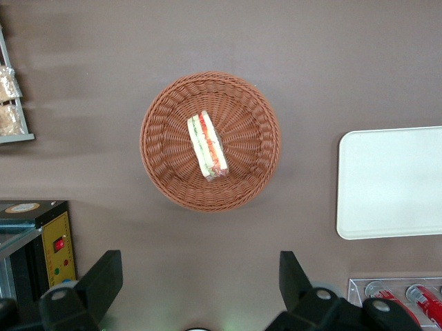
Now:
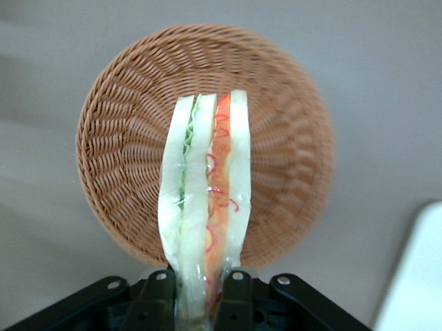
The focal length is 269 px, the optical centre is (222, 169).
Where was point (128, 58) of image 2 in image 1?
[159, 100]
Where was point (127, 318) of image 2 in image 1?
on the gripper
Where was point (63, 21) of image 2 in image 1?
[114, 89]
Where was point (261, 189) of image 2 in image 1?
[246, 152]
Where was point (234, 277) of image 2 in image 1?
on the gripper
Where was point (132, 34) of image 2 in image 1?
[153, 86]
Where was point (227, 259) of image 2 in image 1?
moved
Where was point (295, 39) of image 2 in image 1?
[242, 66]
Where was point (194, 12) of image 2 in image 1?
[184, 66]
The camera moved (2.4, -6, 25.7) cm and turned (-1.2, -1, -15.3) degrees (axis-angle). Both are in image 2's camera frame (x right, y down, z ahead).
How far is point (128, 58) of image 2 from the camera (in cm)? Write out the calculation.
Same point in image 1: (159, 100)
Lens distortion: small
With the camera's turn undone = (159, 100) rotated by (1.2, 1, 15.3) degrees = (185, 81)
Parallax in x = 185 - 128 = 57 px
Pixels from centre = 185 - 222 = -37 px
Depth = (focal length * move right - pixels from centre * move ahead) / parallax = (269 * 2.4 - (-37) * 25.7) / 57 = (645.6 - (-950.9)) / 57 = 1596.5 / 57 = 28.0 cm
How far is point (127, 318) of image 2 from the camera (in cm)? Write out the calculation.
Same point in image 1: it moves with the camera, so can't triangulate
Depth ≈ 8.5 cm
